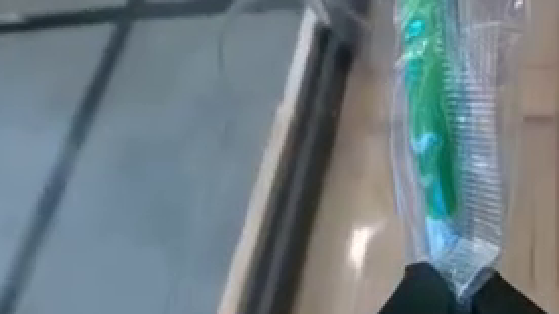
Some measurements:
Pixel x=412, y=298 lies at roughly 9cm from the camera.
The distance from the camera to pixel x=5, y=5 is 275cm.
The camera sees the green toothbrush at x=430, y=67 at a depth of 10cm.
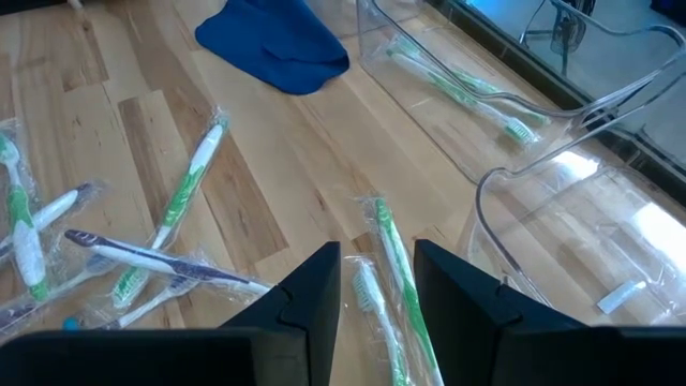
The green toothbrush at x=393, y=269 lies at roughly 26cm from the camera.
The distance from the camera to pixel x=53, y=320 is 23cm.
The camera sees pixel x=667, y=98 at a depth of 31cm.
